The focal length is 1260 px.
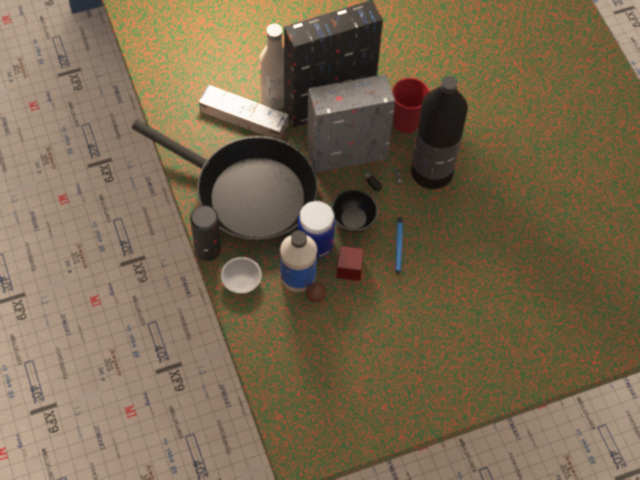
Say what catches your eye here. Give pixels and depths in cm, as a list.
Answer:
- pan (249, 183): 256.4 cm
- bottle (272, 69): 253.3 cm

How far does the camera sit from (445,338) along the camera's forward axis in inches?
95.03

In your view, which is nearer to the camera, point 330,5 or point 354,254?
point 354,254

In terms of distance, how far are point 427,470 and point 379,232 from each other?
97.3cm

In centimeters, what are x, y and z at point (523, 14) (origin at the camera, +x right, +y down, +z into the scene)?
(45.2, -50.0, 279.4)

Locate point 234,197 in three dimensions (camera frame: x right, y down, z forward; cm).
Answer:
(-17.3, -8.6, 254.7)

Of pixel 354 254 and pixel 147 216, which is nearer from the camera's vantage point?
pixel 354 254

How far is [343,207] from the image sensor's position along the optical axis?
253.7 cm

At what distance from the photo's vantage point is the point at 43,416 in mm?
3305

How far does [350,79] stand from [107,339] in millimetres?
1222

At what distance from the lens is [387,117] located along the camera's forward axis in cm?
246.7

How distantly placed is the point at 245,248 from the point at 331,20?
0.48m

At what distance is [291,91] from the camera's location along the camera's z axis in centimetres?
253.5

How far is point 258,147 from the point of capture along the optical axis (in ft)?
8.47

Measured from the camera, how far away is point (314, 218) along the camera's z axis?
2401 millimetres

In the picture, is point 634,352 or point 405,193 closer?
point 634,352

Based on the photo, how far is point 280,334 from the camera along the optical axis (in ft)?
7.91

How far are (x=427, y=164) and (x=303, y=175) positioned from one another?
0.26 metres
